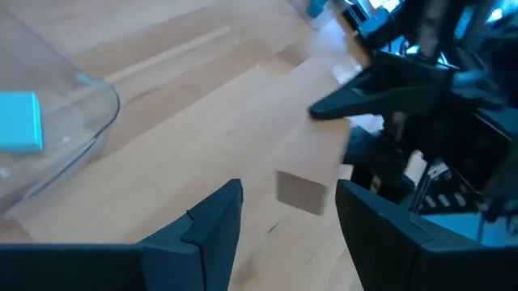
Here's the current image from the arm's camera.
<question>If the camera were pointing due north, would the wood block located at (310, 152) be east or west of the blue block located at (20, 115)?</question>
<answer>East.</answer>
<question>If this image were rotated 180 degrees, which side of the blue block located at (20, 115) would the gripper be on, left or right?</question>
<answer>Left.</answer>
